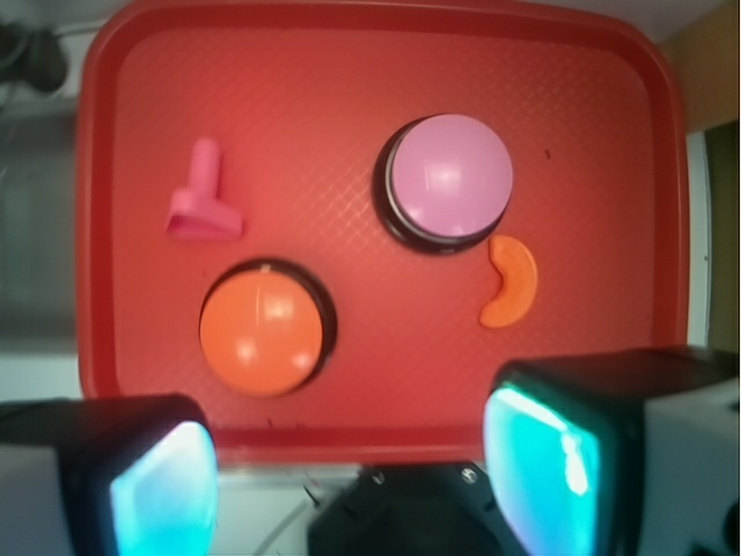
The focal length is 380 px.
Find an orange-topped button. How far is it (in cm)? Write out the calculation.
Position in the image: (269, 321)
Endpoints: (200, 328), (335, 328)
Span in pixels = 335 - 200 = 135 px
Actual span ≈ 7.8 cm
Depth = focal length · actual span / span in pixels = 380 · 7.8 / 135 = 22.0 cm
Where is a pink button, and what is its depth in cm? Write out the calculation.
Position in the image: (452, 165)
Endpoints: (390, 176), (512, 176)
Span in pixels = 512 - 390 = 122 px
Actual span ≈ 7.1 cm
Depth = focal length · actual span / span in pixels = 380 · 7.1 / 122 = 22.1 cm
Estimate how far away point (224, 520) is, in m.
0.26
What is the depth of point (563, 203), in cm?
25.5
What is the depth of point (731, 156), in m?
0.26
